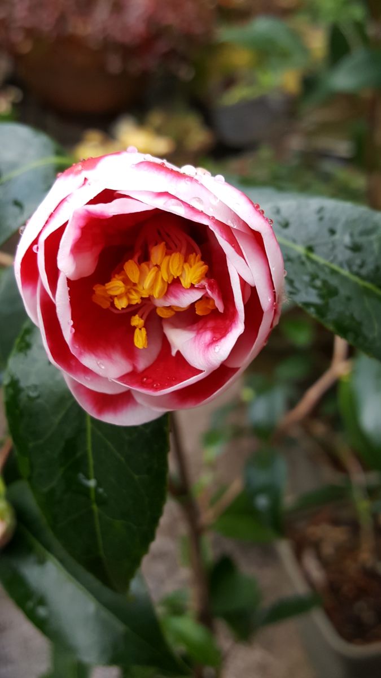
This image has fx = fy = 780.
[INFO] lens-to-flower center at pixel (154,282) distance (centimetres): 19.5
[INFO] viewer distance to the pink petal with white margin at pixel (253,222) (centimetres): 16.9
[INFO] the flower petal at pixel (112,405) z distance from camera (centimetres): 19.3
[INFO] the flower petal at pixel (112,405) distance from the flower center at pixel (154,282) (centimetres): 3.2
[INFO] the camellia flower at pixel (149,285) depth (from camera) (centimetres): 19.4
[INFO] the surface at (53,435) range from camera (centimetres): 20.8
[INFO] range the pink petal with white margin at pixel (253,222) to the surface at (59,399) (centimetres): 7.6
